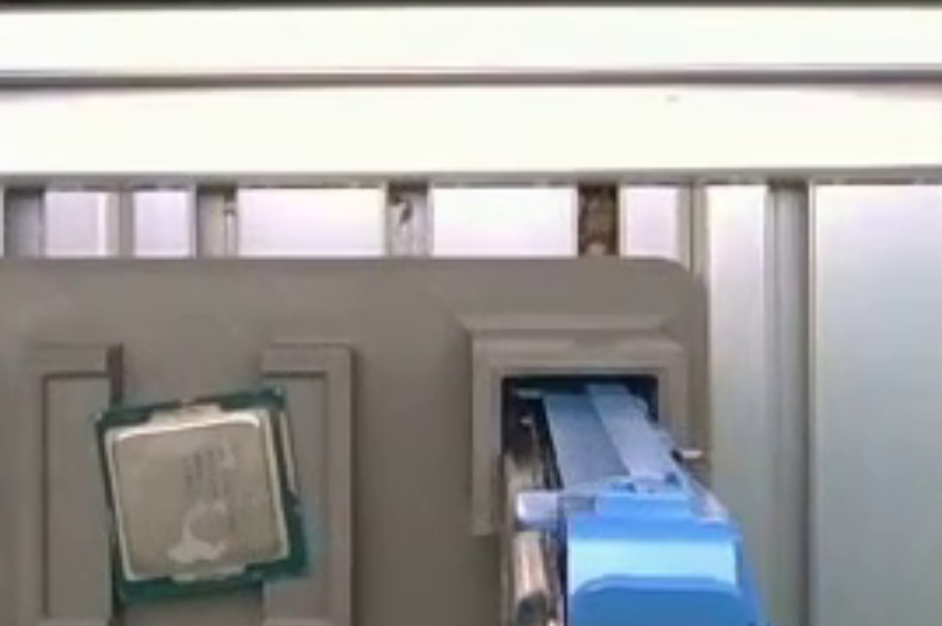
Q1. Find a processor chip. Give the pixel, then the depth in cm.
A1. (204, 491), 26.7 centimeters

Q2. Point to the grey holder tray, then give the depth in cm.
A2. (411, 540), 28.0 centimeters

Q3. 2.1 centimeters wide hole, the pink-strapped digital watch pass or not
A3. I'd need a view that shows the pink-strapped digital watch, and this one doesn't.

